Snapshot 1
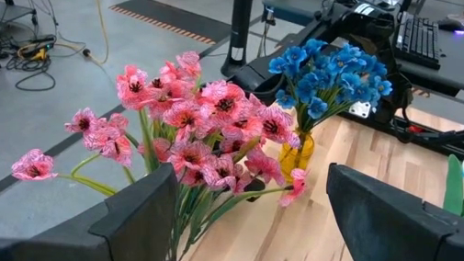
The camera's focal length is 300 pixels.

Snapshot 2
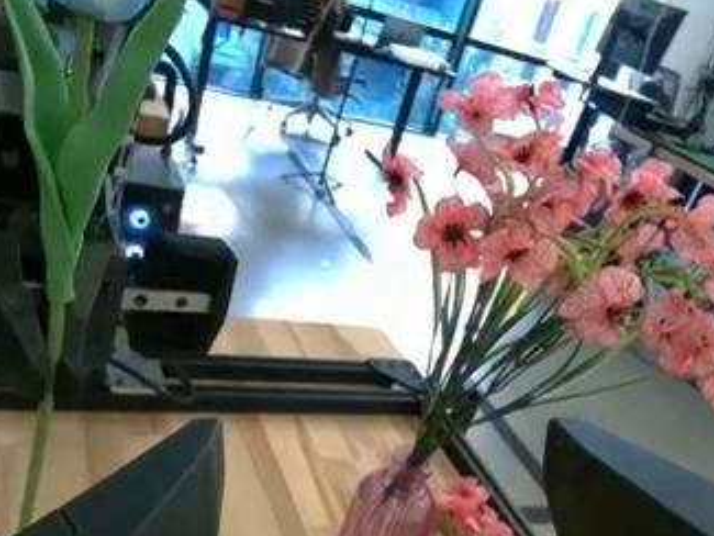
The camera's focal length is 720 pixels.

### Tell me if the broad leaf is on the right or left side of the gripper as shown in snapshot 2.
left

